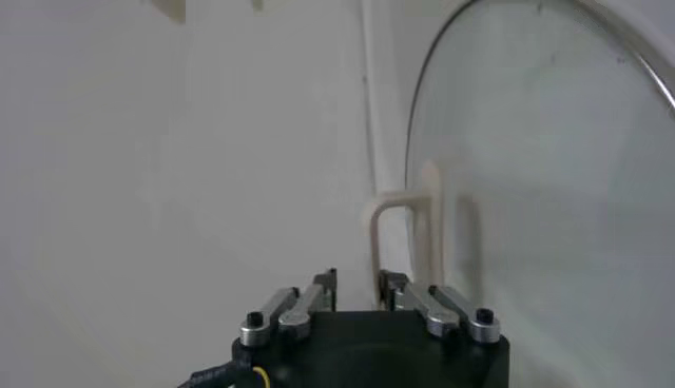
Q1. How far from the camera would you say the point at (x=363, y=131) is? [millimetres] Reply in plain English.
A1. The range from the camera to the point at (x=363, y=131) is 556 millimetres.

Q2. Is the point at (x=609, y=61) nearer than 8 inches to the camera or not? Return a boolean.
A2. True

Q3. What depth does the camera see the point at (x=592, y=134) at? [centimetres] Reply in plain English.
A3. From the viewpoint of this photo, the point at (x=592, y=134) is 13 centimetres away.

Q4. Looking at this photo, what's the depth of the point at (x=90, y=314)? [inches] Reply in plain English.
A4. The point at (x=90, y=314) sits 23 inches from the camera.

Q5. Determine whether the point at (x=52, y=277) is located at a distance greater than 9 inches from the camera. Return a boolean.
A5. True

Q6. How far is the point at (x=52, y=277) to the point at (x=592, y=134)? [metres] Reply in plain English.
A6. Between the point at (x=52, y=277) and the point at (x=592, y=134), the distance is 0.72 metres.

